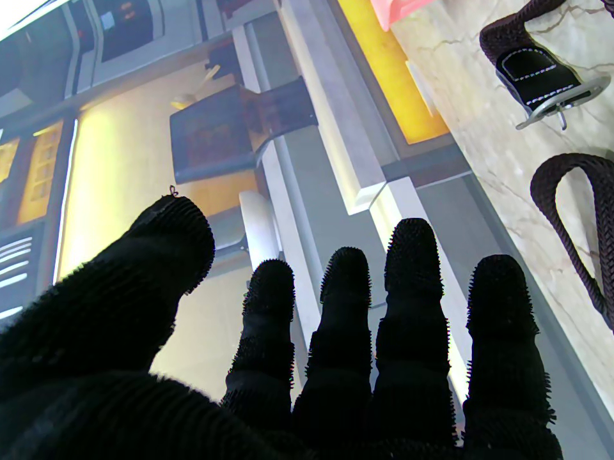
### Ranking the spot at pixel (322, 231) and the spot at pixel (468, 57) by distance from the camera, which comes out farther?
spot at pixel (322, 231)

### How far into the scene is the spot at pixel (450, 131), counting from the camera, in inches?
20.3

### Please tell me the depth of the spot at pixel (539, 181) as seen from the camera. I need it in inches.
8.7

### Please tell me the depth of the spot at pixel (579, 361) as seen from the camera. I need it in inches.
13.9

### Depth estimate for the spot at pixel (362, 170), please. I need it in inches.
20.2

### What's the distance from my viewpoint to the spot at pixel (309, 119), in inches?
22.6

